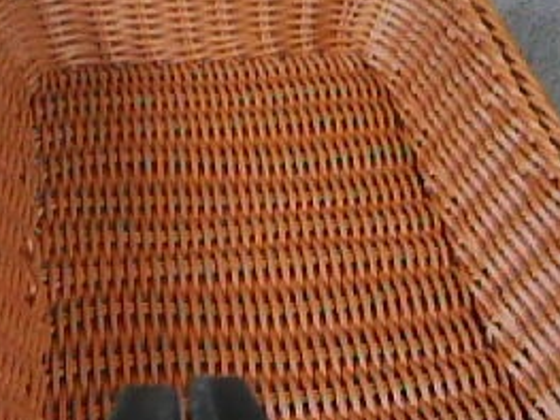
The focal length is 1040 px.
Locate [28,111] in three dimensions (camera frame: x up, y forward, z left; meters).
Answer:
(0.045, 0.468, 0.114)

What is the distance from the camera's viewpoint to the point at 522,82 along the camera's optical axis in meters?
0.431

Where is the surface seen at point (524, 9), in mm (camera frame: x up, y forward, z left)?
(111, 591, -136)

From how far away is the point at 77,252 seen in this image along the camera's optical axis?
41.7 centimetres

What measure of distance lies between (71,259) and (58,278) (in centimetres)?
1.0

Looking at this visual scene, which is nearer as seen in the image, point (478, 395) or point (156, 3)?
point (478, 395)

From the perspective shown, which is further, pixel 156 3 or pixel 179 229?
pixel 156 3

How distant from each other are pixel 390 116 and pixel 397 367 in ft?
0.476

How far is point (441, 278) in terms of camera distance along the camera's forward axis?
1.381 feet

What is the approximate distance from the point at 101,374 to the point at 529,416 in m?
0.151

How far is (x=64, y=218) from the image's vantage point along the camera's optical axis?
1.397 ft

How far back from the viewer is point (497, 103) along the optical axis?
434mm

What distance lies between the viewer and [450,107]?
0.459m

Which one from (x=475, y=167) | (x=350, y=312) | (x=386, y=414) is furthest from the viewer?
(x=475, y=167)

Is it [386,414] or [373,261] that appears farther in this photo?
[373,261]

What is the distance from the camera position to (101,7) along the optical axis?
0.494 metres

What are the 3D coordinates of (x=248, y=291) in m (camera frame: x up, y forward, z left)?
(-0.031, 0.406, 0.012)

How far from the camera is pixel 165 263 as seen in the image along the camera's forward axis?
1.351 feet

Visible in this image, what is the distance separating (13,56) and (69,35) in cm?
3.1

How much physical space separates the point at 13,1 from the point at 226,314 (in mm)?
190

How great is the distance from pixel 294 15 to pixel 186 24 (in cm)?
5.5

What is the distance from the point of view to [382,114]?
1.614 feet

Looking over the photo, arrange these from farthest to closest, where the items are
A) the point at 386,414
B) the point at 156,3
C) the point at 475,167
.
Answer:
the point at 156,3 > the point at 475,167 > the point at 386,414
